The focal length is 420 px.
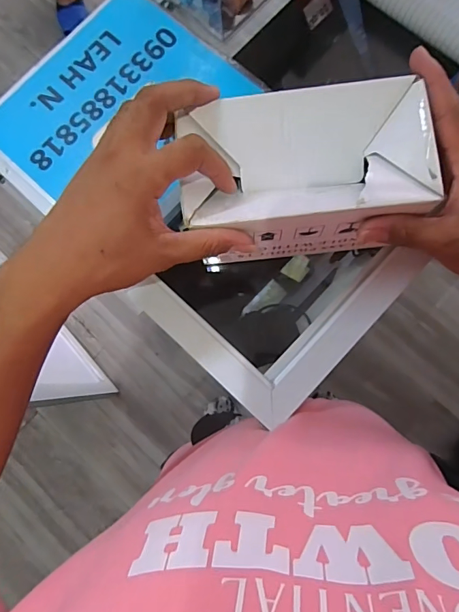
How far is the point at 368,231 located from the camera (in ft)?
0.959

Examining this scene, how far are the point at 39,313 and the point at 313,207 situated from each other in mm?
192

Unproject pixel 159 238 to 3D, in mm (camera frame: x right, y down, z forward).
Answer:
(-45, -44, 275)

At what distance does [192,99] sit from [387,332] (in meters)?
1.321

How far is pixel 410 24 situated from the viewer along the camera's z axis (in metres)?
0.387

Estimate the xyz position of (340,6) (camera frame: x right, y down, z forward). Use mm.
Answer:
(129, -349, 493)

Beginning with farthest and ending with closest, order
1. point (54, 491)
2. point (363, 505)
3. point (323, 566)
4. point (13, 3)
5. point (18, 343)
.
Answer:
point (13, 3), point (54, 491), point (18, 343), point (363, 505), point (323, 566)

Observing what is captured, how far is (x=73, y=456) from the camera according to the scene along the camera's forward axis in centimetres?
138.5

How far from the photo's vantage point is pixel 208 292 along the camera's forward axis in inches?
19.07

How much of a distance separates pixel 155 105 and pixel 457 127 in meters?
0.203

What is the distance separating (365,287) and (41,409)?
1.306 meters

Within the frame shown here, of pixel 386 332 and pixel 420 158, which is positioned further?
pixel 386 332

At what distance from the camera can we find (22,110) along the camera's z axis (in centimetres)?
40.9

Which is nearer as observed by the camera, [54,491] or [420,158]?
[420,158]

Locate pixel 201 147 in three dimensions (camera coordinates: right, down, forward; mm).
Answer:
(-18, -100, 267)

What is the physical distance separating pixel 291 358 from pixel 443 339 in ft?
3.935

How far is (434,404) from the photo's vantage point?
1387mm

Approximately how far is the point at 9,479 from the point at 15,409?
4.132 ft

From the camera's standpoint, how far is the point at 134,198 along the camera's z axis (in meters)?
0.257

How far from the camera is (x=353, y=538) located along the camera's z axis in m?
0.200

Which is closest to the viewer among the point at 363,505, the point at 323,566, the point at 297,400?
the point at 323,566

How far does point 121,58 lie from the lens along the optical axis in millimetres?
415

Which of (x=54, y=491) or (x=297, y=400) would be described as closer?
(x=297, y=400)
